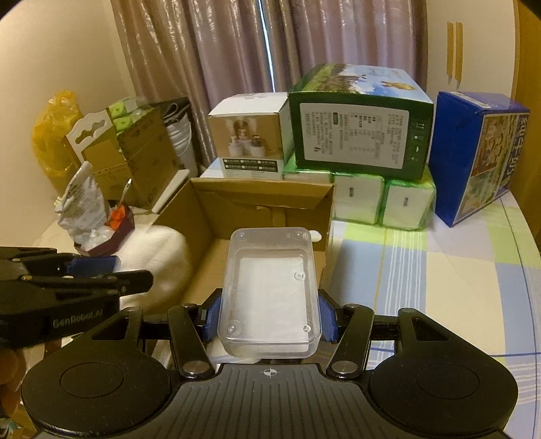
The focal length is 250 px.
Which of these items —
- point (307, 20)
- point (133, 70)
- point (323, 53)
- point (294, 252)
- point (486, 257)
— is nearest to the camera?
point (294, 252)

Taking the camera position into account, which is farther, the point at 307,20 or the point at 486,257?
the point at 307,20

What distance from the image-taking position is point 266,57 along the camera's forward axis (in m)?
1.114

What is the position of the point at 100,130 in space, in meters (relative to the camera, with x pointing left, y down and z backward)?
(0.958, -0.584, -1.112)

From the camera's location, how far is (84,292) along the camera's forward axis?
11.2 cm

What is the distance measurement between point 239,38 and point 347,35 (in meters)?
0.570

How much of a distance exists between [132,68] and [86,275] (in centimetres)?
183.7

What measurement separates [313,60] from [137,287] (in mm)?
1341

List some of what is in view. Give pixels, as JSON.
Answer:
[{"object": "clear plastic container", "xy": [271, 290]}]

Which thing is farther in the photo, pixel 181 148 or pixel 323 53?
pixel 181 148

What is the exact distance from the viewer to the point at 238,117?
15.50 inches

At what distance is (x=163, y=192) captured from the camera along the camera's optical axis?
4.037ft

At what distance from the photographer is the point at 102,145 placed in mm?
879

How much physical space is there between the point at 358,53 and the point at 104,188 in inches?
55.13

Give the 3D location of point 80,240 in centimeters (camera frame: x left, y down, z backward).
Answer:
(81.2, 2.8, -86.9)

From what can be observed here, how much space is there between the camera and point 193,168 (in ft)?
5.288

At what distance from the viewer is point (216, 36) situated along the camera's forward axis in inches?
42.51

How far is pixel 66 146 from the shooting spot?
3.094 feet
